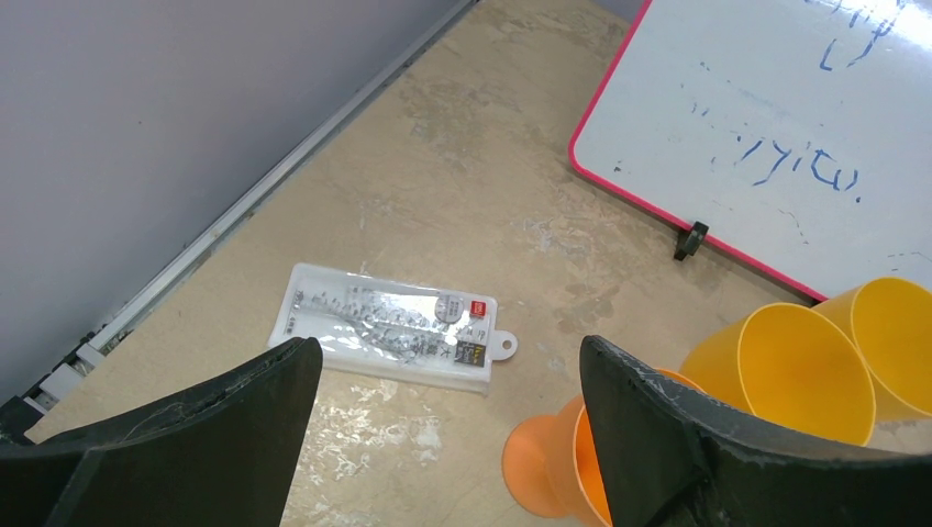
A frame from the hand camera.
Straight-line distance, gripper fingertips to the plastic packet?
24.4 cm
